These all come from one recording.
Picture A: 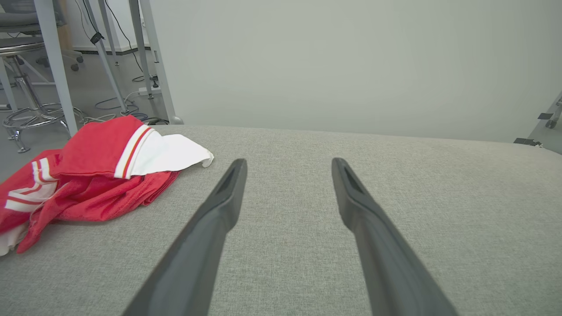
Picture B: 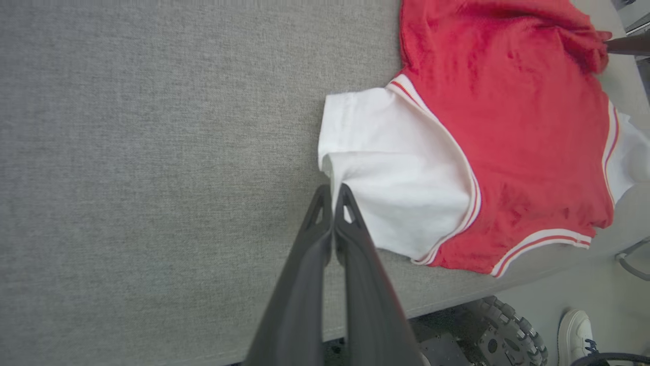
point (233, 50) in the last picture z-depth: 151 mm
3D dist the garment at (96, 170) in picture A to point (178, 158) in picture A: 95 mm
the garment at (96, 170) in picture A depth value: 243 mm
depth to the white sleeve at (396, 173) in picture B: 152 mm
